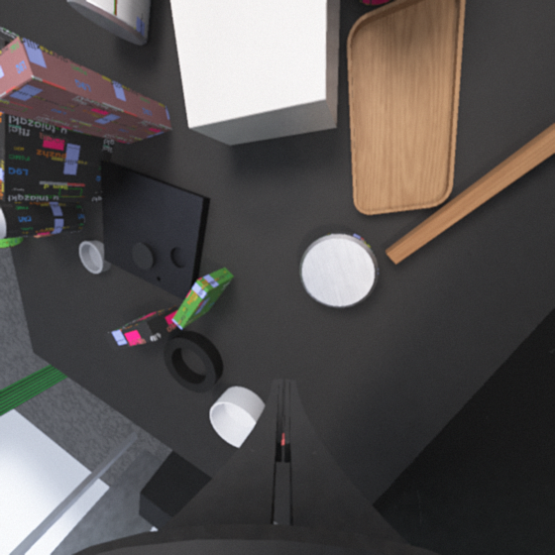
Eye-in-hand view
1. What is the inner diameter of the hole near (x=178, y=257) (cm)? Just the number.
3.3
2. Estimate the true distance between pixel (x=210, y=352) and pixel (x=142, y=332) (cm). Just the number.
11.1
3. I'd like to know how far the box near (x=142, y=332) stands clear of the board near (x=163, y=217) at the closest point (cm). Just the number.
3.1
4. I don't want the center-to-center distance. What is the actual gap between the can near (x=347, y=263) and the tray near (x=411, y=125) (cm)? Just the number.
2.4
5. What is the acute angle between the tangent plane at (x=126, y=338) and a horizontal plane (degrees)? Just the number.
0
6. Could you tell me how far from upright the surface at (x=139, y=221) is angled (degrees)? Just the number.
90
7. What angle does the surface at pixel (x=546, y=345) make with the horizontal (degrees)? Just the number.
90
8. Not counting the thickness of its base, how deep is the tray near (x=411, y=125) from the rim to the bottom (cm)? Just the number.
0.8
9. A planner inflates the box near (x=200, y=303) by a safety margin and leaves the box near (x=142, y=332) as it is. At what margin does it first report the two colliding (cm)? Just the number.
5.3
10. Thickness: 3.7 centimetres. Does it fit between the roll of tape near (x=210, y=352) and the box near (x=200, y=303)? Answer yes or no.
Yes.
